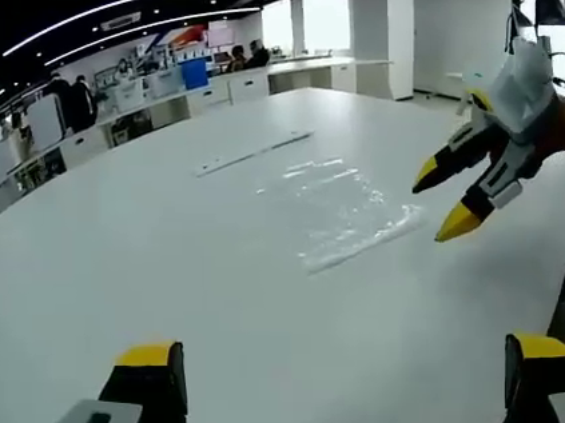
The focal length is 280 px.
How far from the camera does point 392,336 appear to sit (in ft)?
0.670

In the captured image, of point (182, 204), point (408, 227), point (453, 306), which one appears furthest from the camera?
point (182, 204)

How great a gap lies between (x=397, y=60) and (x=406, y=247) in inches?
171.00

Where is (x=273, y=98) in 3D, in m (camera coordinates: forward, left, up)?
(1.162, 0.055, 0.490)

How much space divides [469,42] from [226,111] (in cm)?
429.8

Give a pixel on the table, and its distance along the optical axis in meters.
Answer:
(107, 278), 0.322 meters

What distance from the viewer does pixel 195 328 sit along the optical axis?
0.245 meters

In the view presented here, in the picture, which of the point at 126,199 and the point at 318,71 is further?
the point at 318,71

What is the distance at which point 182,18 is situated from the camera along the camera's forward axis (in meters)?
5.288

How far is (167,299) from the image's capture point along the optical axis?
0.281m

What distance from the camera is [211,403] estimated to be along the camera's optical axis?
180 mm

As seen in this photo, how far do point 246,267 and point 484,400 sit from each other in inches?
10.42

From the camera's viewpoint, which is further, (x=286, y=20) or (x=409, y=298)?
(x=286, y=20)

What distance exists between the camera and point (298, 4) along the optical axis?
16.932 ft

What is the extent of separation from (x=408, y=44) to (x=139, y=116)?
4.380 meters

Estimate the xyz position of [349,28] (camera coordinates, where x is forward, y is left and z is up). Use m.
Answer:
(4.348, -1.072, 3.414)

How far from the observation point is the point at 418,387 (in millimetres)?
161

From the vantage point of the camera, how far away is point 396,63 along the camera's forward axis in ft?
11.865
